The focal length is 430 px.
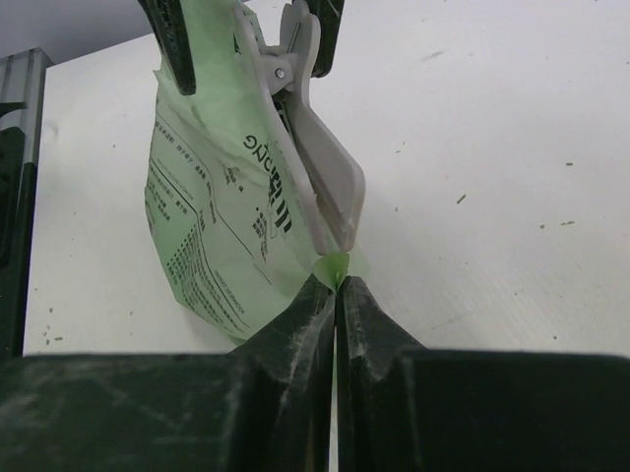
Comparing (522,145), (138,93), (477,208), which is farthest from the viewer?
(138,93)

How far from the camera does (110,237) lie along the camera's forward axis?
37.4cm

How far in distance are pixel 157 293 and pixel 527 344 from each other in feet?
0.860

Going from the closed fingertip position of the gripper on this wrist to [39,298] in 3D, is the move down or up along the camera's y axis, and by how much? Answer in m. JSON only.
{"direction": "down", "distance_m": 0.032}

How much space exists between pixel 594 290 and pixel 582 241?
39mm

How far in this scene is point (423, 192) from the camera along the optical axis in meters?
0.338

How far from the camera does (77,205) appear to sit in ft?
1.340

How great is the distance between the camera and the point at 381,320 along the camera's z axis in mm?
103

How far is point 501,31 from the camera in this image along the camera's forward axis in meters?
0.449

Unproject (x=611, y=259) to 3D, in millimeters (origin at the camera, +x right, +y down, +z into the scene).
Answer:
(201, 16, 273)

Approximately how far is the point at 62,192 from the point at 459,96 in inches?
15.48

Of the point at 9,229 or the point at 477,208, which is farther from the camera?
the point at 9,229

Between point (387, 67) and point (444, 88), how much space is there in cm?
7.2

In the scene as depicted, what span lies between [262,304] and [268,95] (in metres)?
0.111

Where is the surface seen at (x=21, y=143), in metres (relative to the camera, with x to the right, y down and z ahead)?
(-0.317, -0.101, 0.476)

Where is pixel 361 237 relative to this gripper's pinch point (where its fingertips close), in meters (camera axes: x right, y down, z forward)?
(0.029, -0.016, 0.175)

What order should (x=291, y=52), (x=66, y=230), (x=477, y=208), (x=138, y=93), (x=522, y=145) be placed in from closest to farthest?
(x=291, y=52) < (x=477, y=208) < (x=522, y=145) < (x=66, y=230) < (x=138, y=93)

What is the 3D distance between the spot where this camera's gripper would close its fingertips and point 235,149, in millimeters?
113

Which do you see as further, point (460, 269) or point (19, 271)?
point (19, 271)

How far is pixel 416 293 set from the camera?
28.7cm

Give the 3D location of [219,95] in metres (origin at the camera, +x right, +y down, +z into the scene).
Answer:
(-0.053, -0.078, 0.239)

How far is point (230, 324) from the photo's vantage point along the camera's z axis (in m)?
0.231

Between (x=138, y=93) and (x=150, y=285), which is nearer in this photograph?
(x=150, y=285)

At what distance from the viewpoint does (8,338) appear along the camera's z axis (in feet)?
1.084

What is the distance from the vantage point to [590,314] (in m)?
0.255

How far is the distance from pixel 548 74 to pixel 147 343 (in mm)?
425

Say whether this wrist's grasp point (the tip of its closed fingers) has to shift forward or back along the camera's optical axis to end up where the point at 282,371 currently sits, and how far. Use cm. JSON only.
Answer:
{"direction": "back", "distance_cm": 7.8}
